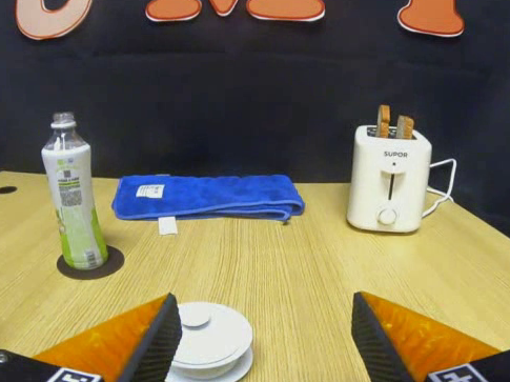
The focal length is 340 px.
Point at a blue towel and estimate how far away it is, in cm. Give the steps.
Position in the image: (154, 198)
Opposite edges: (115, 197), (300, 197)
Apparent span = 300 - 115 = 185 px
Real span ≈ 33.8 cm
Depth = focal length × real span / apparent span = 340 × 33.8 / 185 = 62.1 cm
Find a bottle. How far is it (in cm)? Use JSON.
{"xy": [64, 151], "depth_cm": 29.7}
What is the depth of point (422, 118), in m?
0.706
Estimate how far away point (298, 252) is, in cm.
44.0
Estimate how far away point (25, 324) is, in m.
0.225
